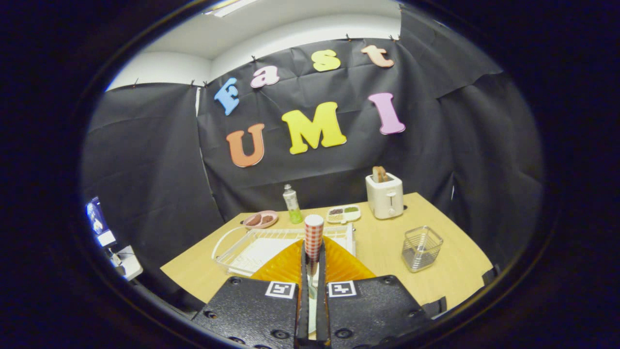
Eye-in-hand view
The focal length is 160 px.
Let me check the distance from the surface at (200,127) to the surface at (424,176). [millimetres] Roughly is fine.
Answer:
Somewhere around 1697 mm.
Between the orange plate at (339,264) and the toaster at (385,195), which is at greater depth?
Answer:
The toaster is the farther one.
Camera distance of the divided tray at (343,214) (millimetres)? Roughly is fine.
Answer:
About 708 mm.
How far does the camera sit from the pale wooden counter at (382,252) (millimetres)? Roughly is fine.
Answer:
It's 369 mm away.
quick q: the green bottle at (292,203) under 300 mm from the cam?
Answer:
no
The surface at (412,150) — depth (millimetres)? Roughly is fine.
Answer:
Approximately 818 mm.
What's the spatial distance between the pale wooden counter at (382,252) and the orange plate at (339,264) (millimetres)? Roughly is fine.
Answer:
Looks like 376 mm.
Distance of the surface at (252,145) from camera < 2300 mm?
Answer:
yes
